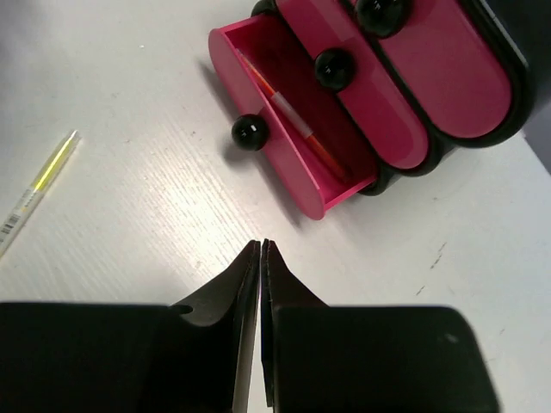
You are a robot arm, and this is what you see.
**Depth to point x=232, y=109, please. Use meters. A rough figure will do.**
0.31 m

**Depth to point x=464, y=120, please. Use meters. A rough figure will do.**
0.19 m

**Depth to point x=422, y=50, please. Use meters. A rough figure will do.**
0.19 m

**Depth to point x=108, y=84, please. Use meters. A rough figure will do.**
0.28 m

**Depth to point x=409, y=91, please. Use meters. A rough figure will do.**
0.21 m

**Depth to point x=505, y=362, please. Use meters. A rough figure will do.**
0.35 m

